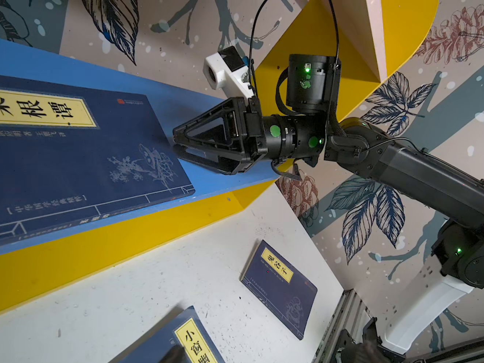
Aligning the TCP with the navy book at (49,157) requires a shift to the left.
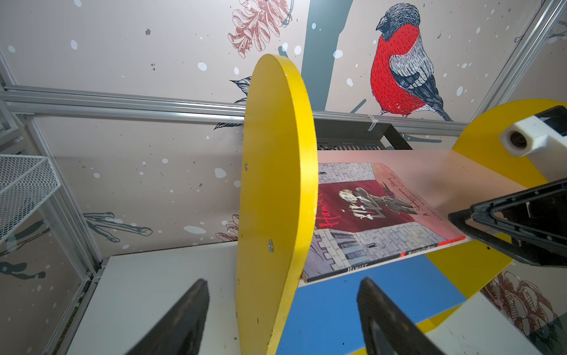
Aligning the TCP with the book requires a shift to the right.
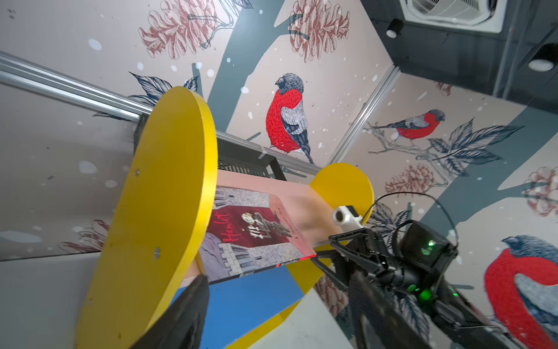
Aligning the TCP with the book requires a shift to the left.
